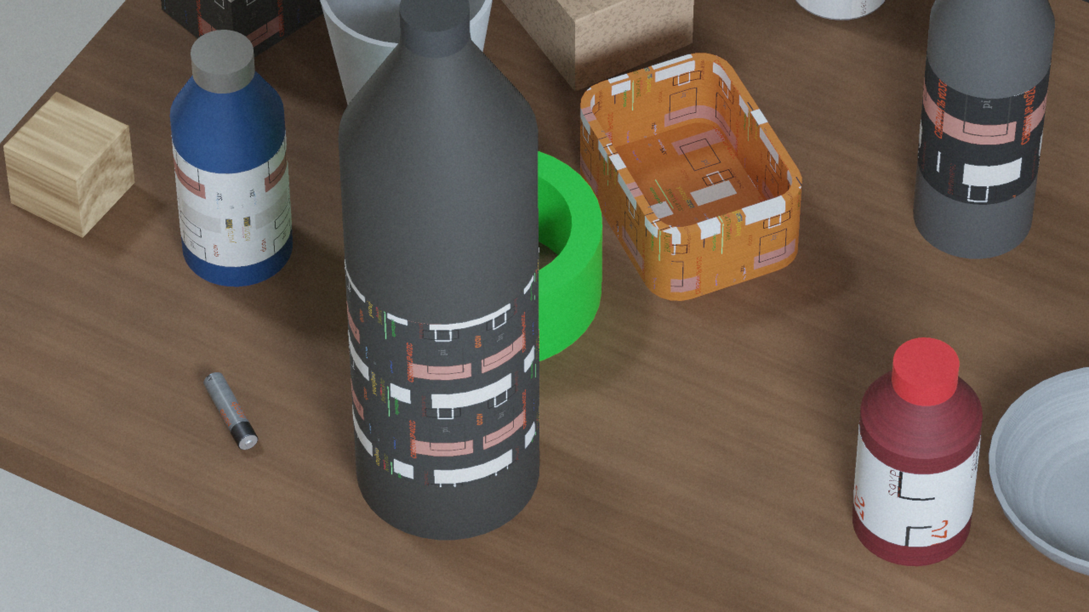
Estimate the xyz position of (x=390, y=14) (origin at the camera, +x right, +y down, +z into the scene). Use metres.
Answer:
(-0.079, -0.150, 2.294)

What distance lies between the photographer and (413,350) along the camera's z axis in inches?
79.43

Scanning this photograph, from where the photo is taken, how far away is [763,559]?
2110mm

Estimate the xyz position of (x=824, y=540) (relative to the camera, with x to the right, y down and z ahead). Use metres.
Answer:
(0.132, 0.111, 2.117)

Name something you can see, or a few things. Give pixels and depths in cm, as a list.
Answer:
- battery (230, 410): 215.7 cm
- tray (690, 176): 226.9 cm

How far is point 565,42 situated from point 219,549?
34.3 centimetres

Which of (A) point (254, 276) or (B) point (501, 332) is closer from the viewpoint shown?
(B) point (501, 332)

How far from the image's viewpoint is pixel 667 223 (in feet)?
7.37

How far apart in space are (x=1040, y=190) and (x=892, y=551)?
0.25 meters

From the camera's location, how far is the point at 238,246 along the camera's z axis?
7.224 feet

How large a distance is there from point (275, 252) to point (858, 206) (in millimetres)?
295

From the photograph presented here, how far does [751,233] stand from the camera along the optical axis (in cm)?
220.1

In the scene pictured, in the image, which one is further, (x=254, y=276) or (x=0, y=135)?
(x=0, y=135)

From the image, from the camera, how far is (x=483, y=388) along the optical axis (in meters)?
2.04

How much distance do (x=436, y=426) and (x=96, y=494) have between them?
7.76 inches

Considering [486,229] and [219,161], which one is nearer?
[486,229]

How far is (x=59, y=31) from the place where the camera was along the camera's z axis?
3.44 m

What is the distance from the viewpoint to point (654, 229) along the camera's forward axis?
2185mm
